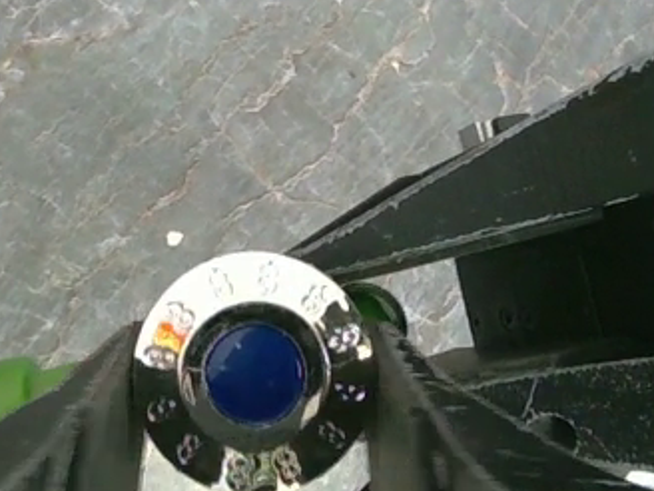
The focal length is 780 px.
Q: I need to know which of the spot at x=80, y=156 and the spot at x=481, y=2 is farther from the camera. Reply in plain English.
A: Probably the spot at x=481, y=2.
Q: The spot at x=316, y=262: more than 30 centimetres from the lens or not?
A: no
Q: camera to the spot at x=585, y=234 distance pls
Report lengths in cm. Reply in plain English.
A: Roughly 16.1 centimetres.
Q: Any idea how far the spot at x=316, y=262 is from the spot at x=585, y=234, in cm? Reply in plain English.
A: I get 5.4 centimetres.
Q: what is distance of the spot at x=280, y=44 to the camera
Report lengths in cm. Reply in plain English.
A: It's 38.4 centimetres away.
